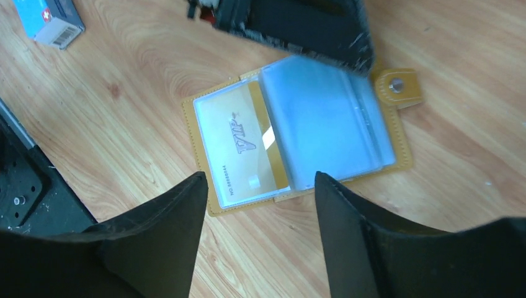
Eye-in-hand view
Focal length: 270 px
Side of the small blue box located at x=48, y=21 with respect to the end effector: left or right?
Answer:
I'd say left.
Advance the TCP 31 centimetres along its approach direction: would it remain short of the small blue box located at x=48, y=21?
Answer:
no
Along the direction of approach, how far does the gold card located at x=239, y=149 lie ahead of the tips in cm?
Answer:
5.1 centimetres ahead.
Where's the gold card located at x=239, y=149 relative to the claw, left or right?
Answer:
left
